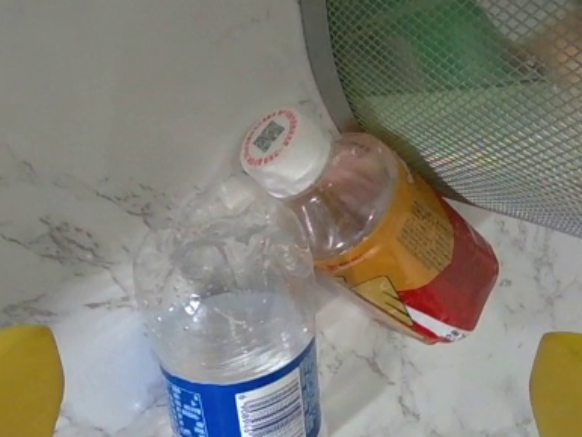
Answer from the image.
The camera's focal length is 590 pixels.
Operator: Guess how far the surface at (79, 11) is from the lens. Give it in mm. Tell me briefly.
Robot: It's roughly 187 mm from the lens.
Operator: Is the bin seen at (548, 26) further back in the scene than the surface at (38, 127)? True or false?
Robot: False.
Operator: Checking: how far is the surface at (220, 95) from my camera right now? Give it in mm. Tell me briefly.
Robot: Close to 227 mm.
